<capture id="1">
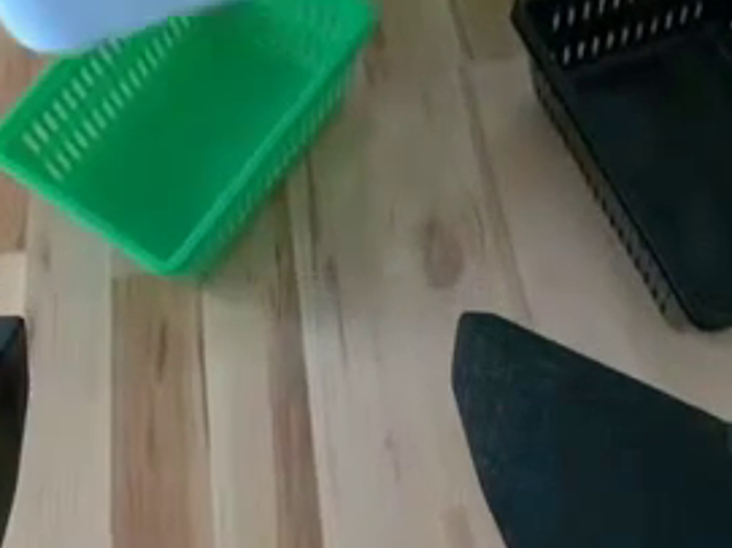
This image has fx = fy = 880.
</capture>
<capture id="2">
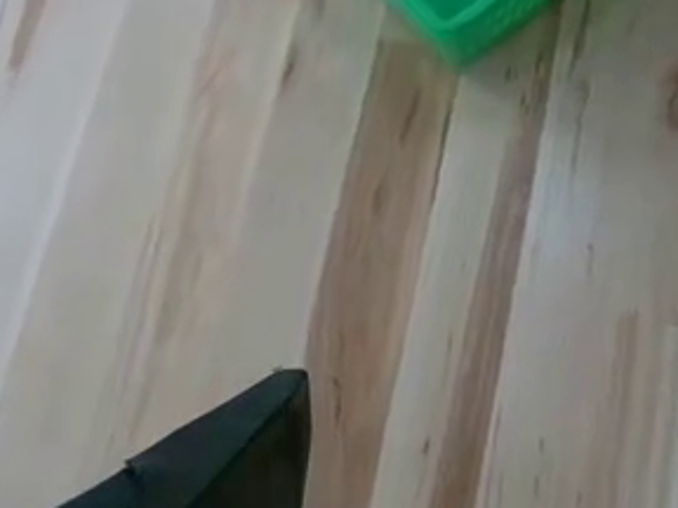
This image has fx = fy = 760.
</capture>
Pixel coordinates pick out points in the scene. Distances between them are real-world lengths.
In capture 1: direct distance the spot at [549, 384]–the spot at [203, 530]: 30.0 centimetres
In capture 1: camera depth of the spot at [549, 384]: 9.2 centimetres
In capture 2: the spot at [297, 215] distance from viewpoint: 36.9 centimetres
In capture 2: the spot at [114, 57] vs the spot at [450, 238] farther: the spot at [114, 57]
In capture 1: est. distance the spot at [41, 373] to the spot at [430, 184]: 20.1 centimetres
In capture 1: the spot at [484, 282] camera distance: 40.3 centimetres
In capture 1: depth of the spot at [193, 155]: 42.8 centimetres
